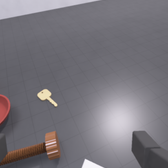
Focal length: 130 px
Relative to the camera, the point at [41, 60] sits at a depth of 37.7 centimeters.
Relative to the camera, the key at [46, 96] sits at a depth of 28.2 centimeters.
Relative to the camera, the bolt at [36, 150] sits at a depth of 18.7 centimeters.
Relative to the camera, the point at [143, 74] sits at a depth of 32.8 centimeters.
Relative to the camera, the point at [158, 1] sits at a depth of 69.6 centimeters.
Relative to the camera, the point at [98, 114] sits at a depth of 25.4 centimeters.
